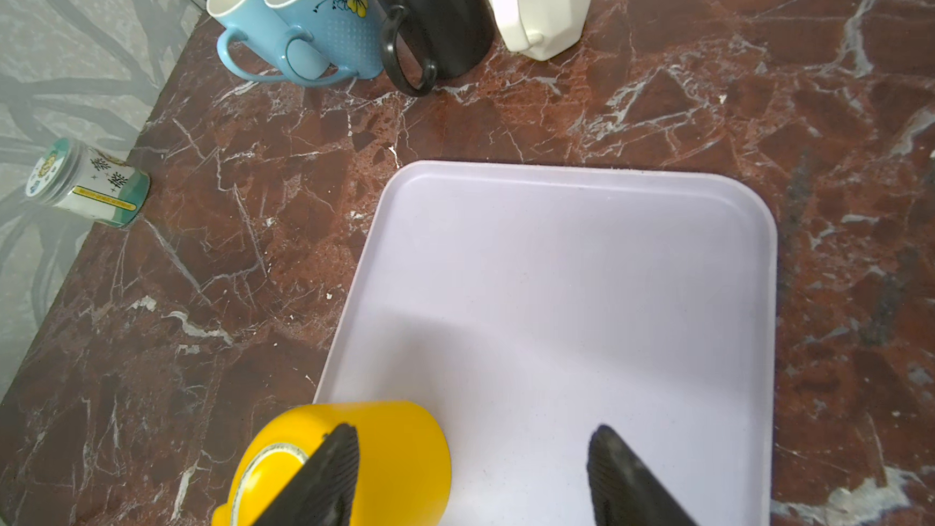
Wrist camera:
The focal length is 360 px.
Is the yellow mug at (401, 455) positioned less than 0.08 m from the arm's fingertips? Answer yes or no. No.
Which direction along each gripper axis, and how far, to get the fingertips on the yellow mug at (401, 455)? 0.033 m to the left, 0.096 m down, 0.060 m forward.
